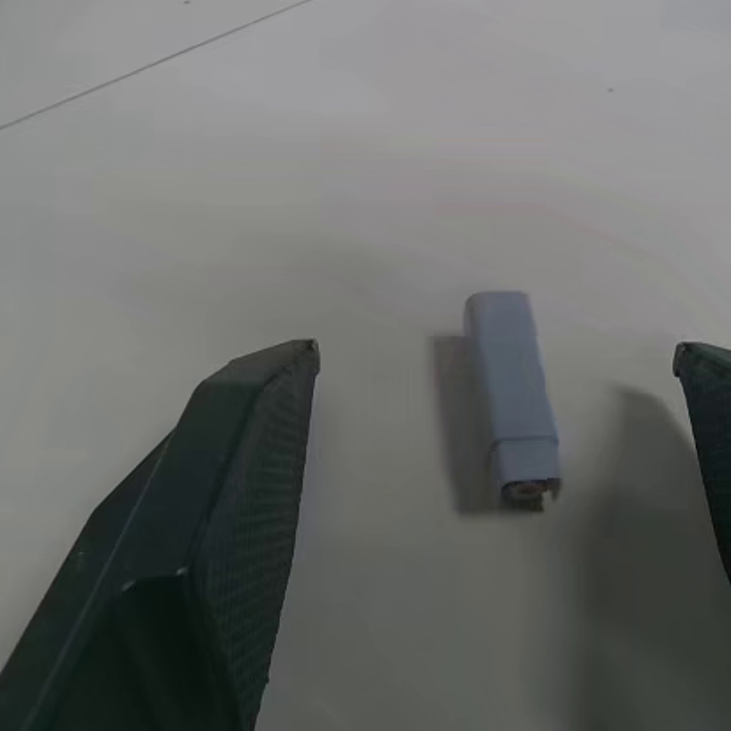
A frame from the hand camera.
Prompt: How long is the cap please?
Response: Around 3.3 centimeters.

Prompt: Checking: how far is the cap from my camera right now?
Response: Around 9.7 centimeters.

